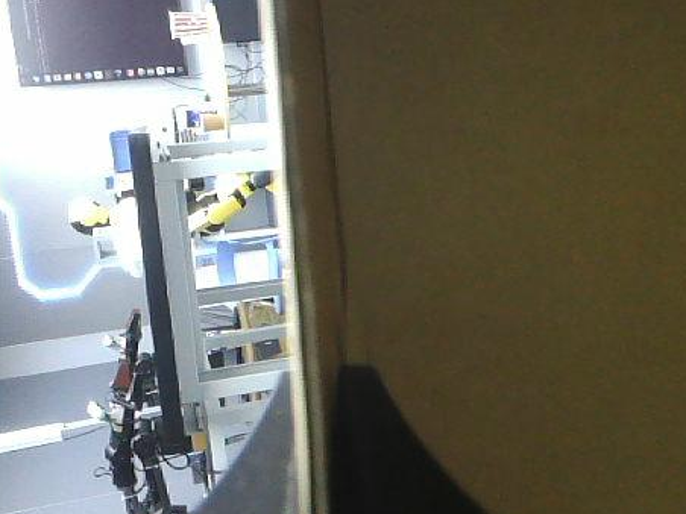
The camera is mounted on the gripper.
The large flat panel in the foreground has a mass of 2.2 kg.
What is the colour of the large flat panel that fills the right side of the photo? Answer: Brown
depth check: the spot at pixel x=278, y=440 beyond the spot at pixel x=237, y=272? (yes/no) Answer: No.
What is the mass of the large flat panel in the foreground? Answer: 2.2 kg
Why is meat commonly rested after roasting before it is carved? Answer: Resting helps the meat retain its juices when it is carved.
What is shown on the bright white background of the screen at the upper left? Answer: The screen's background is dark, not white.
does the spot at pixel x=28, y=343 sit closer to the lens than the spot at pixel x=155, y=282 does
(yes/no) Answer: No.
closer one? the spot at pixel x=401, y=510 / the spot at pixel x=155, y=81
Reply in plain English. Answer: Between the spot at pixel x=401, y=510 and the spot at pixel x=155, y=81, the one that comes first in depth is the spot at pixel x=401, y=510.
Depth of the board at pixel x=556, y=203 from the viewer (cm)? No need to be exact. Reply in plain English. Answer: The distance between the camera and the board at pixel x=556, y=203 comes out to 16 centimetres.
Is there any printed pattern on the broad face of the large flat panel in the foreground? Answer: No, the broad face of the panel appears plain, with no printed pattern.
